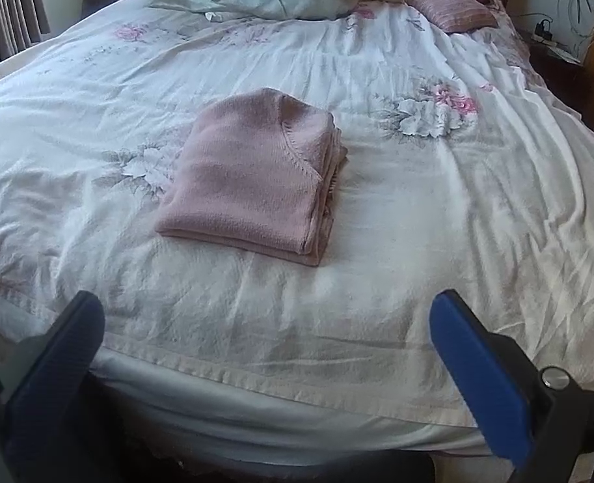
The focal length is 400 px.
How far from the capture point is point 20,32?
114.8 cm

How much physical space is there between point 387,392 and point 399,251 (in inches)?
7.20

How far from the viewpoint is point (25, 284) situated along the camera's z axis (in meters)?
0.450

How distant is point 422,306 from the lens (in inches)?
18.35

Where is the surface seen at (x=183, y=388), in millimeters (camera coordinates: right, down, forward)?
(-130, 178, 441)

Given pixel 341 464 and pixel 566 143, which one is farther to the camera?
pixel 566 143

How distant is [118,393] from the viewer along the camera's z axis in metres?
0.474

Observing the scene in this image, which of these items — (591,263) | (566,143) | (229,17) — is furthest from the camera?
(229,17)

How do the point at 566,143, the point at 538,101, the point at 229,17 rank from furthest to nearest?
the point at 229,17
the point at 538,101
the point at 566,143

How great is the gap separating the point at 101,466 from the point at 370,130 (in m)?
0.667

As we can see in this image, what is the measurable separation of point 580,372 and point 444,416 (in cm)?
21.1

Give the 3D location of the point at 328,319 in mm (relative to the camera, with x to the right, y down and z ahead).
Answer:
(37, 91, 456)

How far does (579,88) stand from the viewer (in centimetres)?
175.3

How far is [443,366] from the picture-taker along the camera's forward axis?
1.447 feet

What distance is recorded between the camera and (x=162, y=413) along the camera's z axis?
477 millimetres

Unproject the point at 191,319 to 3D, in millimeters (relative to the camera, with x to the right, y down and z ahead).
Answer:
(-122, 94, 452)

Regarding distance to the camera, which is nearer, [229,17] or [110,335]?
[110,335]

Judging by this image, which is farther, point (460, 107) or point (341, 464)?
point (460, 107)

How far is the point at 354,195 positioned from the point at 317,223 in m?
0.108

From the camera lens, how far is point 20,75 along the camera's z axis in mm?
696

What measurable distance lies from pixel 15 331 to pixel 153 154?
0.358 metres

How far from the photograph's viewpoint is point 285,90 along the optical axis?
0.758 meters

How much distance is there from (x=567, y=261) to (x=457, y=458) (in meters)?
0.335
